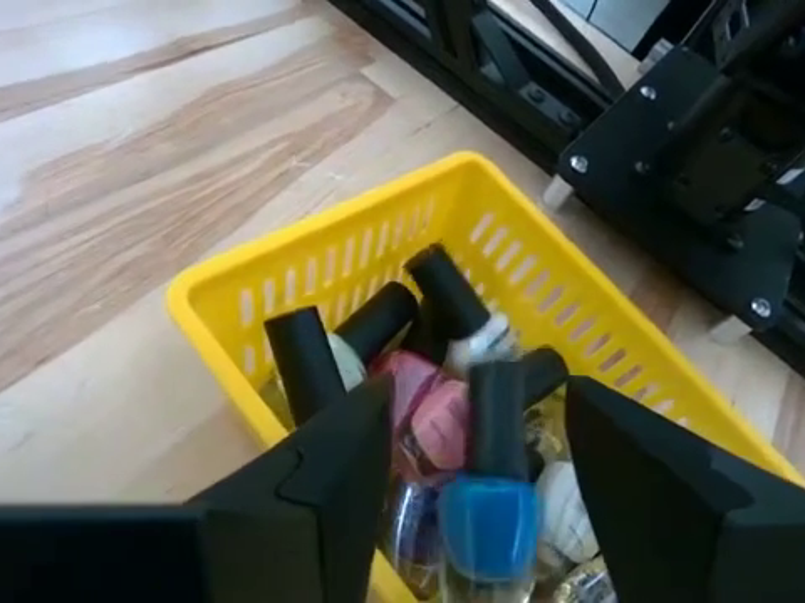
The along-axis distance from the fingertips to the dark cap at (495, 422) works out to 17 mm.
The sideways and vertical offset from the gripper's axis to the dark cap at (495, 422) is 5 mm to the right and 17 mm down.
